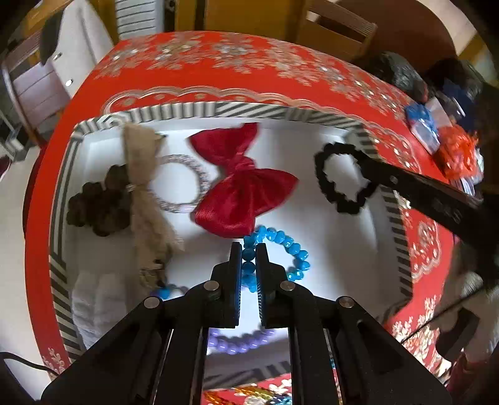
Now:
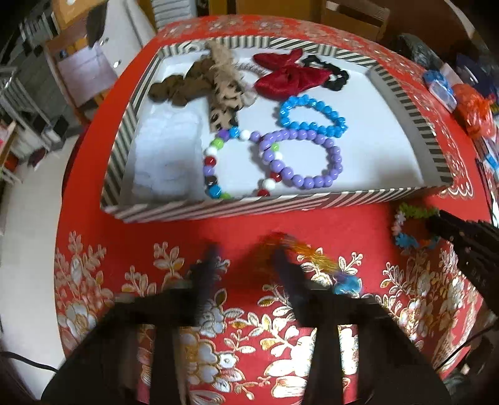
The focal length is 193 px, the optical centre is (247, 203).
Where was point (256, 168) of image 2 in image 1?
hidden
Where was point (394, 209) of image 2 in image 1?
hidden
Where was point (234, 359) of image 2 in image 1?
out of view
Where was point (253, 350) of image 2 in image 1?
out of view
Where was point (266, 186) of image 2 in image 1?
hidden
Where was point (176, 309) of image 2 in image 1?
on the gripper
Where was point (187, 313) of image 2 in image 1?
on the gripper
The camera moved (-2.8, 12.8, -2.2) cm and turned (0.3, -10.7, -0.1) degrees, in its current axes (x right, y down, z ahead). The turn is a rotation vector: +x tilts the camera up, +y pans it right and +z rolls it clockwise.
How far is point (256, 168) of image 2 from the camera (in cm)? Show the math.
Match in image 1: hidden, so can't triangulate
Estimated depth ≈ 14.8 cm
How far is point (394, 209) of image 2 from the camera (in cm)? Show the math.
Match in image 1: hidden, so can't triangulate
Estimated depth ≈ 14.3 cm
